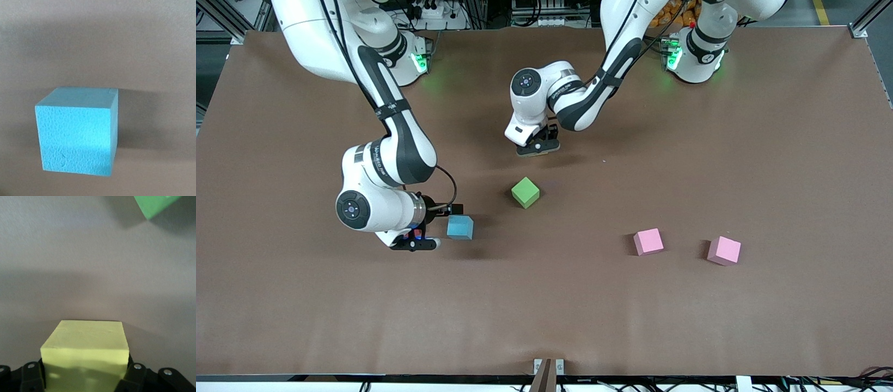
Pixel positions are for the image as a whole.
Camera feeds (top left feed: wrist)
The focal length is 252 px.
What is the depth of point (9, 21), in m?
0.225
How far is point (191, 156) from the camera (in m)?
0.250
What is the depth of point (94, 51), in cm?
22.4
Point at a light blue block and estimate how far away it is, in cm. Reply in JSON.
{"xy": [78, 131], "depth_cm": 18.9}
